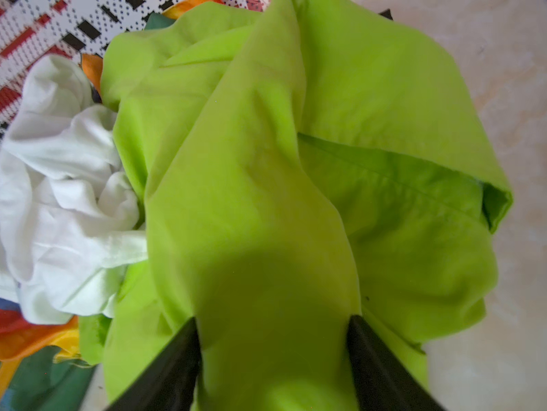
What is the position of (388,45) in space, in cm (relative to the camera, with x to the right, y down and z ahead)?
(6.1, -8.0, 12.0)

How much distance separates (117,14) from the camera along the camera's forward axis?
305 millimetres

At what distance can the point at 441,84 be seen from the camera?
117 millimetres

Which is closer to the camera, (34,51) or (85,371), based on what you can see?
(85,371)

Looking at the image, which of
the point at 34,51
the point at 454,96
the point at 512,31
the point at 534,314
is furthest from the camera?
the point at 34,51

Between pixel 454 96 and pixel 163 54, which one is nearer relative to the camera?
pixel 454 96

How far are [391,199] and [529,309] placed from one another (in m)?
0.107

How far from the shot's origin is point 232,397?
0.220 feet

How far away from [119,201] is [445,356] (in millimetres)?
229

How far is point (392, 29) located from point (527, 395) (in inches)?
8.22

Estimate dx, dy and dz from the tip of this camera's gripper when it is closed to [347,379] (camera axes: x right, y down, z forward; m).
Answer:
(0.021, -0.001, -0.027)

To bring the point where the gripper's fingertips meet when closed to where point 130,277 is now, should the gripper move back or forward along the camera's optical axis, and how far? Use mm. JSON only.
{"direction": "forward", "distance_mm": 50}

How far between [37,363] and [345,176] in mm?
379

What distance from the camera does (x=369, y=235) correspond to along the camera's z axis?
143 millimetres

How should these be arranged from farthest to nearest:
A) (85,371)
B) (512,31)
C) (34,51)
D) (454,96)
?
(34,51) > (85,371) > (512,31) > (454,96)

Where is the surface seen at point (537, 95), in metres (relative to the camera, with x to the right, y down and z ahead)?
(0.193, -0.075, 0.162)

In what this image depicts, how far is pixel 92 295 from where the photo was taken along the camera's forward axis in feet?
0.449

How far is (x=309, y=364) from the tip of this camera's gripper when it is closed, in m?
0.028

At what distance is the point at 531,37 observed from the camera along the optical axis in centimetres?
17.2

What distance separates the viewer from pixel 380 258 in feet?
0.447

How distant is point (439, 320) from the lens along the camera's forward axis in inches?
4.48

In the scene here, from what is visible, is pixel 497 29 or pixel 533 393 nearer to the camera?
pixel 533 393

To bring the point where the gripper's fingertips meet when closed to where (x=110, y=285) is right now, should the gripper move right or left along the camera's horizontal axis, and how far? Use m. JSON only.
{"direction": "left", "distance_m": 0.099}

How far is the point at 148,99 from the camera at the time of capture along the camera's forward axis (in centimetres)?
14.1

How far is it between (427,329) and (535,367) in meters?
0.085

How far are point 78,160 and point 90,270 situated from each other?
0.071m

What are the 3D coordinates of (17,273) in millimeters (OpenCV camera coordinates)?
(-155, 38, 142)
